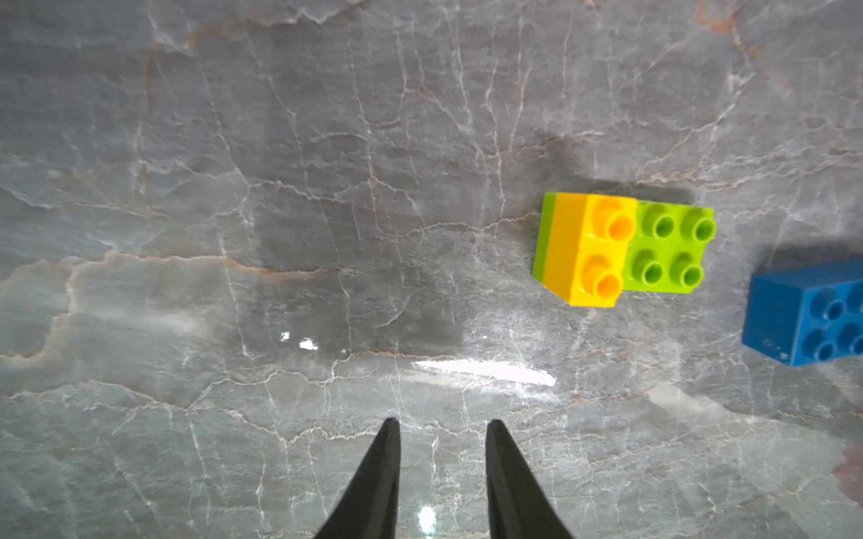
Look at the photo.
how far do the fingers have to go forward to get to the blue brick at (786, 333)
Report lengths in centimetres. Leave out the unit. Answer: 3.5
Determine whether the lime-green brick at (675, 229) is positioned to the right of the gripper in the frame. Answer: Yes.
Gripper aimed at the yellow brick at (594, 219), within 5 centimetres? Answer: No.
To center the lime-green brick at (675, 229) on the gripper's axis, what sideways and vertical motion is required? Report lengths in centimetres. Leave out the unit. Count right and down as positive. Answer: (8.3, -5.1)
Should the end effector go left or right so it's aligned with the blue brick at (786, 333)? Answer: right
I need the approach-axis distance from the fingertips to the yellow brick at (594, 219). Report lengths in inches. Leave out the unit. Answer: 1.0
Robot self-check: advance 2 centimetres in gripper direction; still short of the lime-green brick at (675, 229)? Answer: Yes.
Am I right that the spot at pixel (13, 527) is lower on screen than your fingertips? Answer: Yes.
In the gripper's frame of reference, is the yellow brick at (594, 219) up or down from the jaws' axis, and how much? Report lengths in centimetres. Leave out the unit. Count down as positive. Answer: -5.9
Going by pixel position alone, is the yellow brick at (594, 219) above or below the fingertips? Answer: Above.
